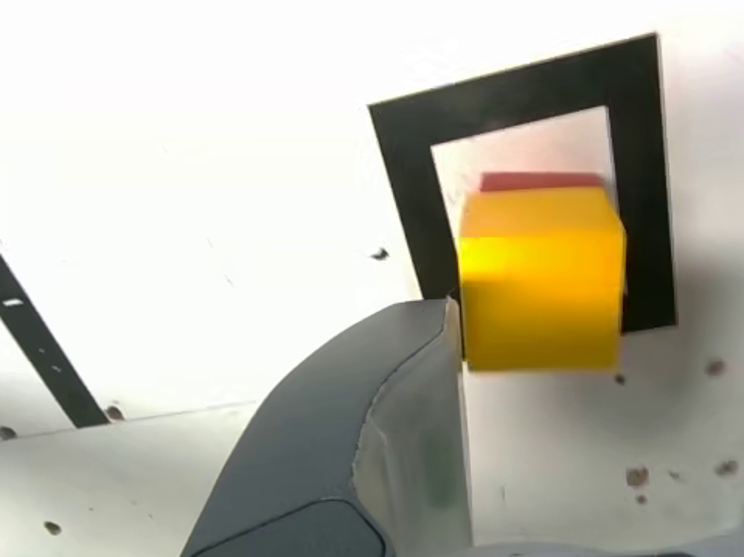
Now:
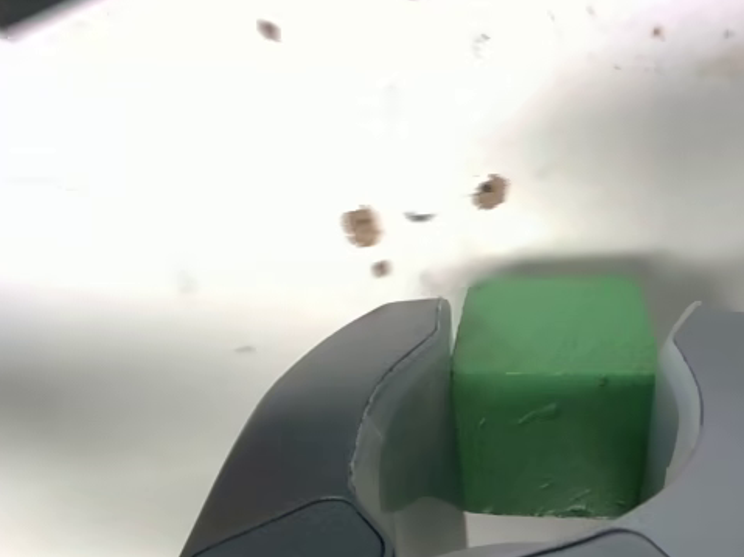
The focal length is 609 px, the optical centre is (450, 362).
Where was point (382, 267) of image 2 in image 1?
[643, 500]
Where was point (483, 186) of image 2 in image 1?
[724, 465]
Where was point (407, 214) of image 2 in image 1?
[670, 475]
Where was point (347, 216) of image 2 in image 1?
[630, 472]
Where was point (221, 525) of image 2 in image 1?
on the gripper
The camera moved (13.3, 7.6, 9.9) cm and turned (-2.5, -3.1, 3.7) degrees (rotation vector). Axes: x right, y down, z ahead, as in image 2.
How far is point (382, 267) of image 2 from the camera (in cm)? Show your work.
Same point in image 1: (643, 500)
Lens distortion: small
Without the rotation = (643, 500) rotated by (2.5, 3.1, -3.7) degrees = (686, 461)
Disparity in x = 686 - 382 = 304 px
Pixels from centre = 686 - 450 = 236 px
Depth = (focal length * move right - pixels from centre * move ahead) / disparity = (609 * 13.3 - 236 * 9.9) / 304 = (8099.7 - 2336.4) / 304 = 5763.3 / 304 = 19.0 cm
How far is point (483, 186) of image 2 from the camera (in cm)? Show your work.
Same point in image 1: (724, 465)
Lens distortion: small
Without the rotation = (724, 465) rotated by (2.5, 3.1, -3.7) degrees = (768, 421)
Disparity in x = 768 - 483 = 285 px
Pixels from centre = 768 - 450 = 318 px
Depth = (focal length * move right - pixels from centre * move ahead) / disparity = (609 * 13.3 - 318 * 9.9) / 285 = (8099.7 - 3148.2) / 285 = 4951.5 / 285 = 17.4 cm
